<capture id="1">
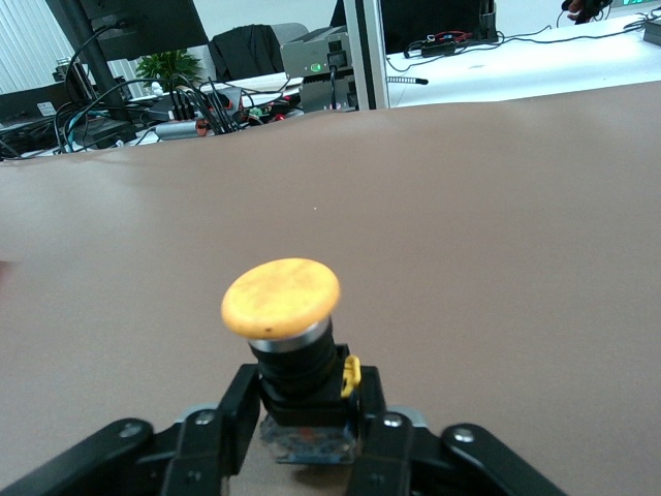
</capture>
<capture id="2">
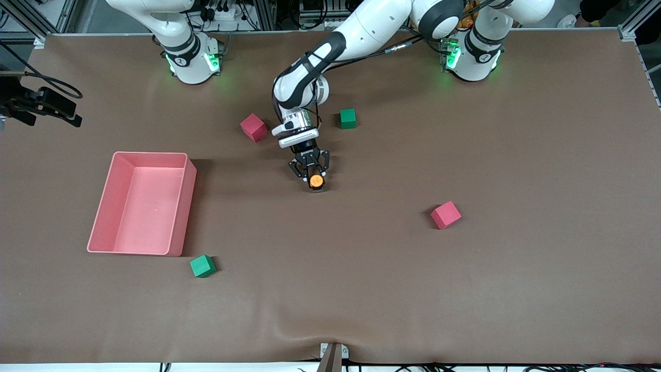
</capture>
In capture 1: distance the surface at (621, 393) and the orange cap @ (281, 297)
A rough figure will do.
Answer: roughly 0.15 metres
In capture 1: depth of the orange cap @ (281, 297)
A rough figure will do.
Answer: roughly 0.12 metres
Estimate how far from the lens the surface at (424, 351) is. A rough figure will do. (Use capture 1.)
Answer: roughly 0.20 metres
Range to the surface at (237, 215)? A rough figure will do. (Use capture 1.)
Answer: roughly 0.38 metres
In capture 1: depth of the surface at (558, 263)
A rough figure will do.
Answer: roughly 0.24 metres
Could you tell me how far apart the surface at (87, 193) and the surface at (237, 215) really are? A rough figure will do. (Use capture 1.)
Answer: roughly 0.29 metres
